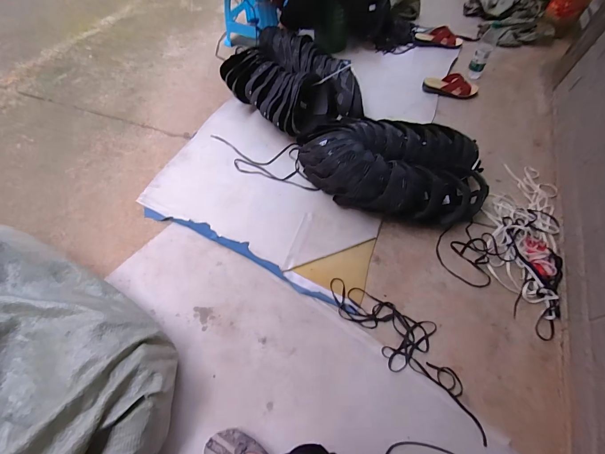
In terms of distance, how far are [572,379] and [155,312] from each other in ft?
3.474

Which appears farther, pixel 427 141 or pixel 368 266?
pixel 427 141

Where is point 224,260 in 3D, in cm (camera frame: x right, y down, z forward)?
(-22.6, 9.8, 89.9)

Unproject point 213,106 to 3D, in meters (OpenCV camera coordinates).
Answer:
(-0.373, -0.506, 1.308)

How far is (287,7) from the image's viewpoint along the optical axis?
1403 millimetres

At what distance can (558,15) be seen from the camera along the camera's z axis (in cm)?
171.4

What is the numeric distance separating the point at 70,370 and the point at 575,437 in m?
1.071

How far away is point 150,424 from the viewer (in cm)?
58.9

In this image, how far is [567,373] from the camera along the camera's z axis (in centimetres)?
77.2

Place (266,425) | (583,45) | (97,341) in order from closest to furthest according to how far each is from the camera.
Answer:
(97,341) → (266,425) → (583,45)

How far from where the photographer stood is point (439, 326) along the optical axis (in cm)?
83.3

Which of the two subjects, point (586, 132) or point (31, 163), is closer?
point (586, 132)

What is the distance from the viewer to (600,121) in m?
1.048

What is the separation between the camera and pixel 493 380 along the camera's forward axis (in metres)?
0.774

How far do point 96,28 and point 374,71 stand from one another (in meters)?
1.559

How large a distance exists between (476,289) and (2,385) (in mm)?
1138

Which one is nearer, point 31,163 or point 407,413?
point 407,413

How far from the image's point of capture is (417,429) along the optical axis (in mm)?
711

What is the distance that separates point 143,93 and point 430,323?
4.742ft

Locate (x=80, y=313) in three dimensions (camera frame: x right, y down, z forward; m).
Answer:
(-0.464, 0.182, 0.652)

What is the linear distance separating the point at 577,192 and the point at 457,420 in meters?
0.824

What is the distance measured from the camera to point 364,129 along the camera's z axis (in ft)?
3.400

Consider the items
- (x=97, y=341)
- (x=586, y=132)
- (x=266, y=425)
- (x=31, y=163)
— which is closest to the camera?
(x=97, y=341)
